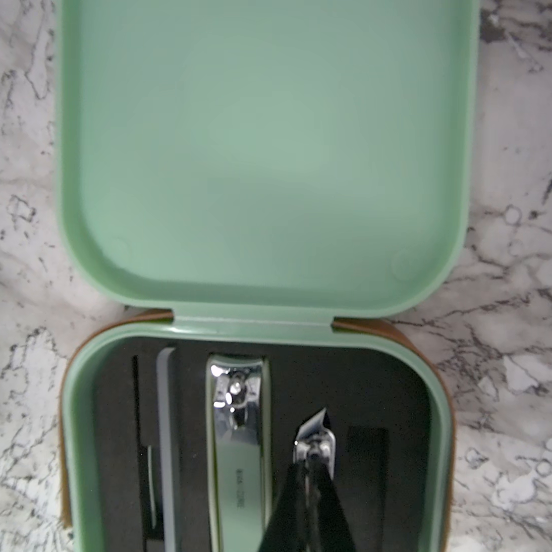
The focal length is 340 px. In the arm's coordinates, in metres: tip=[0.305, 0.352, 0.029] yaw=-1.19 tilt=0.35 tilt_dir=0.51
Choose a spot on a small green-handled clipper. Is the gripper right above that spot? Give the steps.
Small green-handled clipper: pixel (237, 385)
Where the gripper would land: (314, 449)
Offset right in the image: about -0.021 m
Offset up in the image: about 0.027 m
Image right, in the arm's axes = (cos(yaw), sin(yaw)) = (cos(-1.19), sin(-1.19)) = (0.372, -0.928)
Image up, in the arm's axes = (-sin(yaw), cos(yaw)) = (0.928, 0.372)
Move = offset right * image right + offset up * image up = -0.021 * (0.372, -0.928) + 0.027 * (0.928, 0.372) = (0.017, 0.030) m
Target = tip + move = (0.305, 0.352) + (0.017, 0.030) = (0.322, 0.382) m
Distance to move = sqrt(0.017^2 + 0.030^2) = 0.034 m
Lined up (within 0.02 m)? 0.034 >= 0.02, so no
